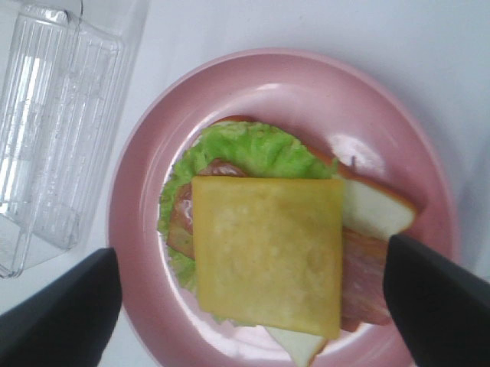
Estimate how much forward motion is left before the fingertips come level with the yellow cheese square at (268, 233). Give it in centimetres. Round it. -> 8 centimetres.
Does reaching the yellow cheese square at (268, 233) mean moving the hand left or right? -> Right.
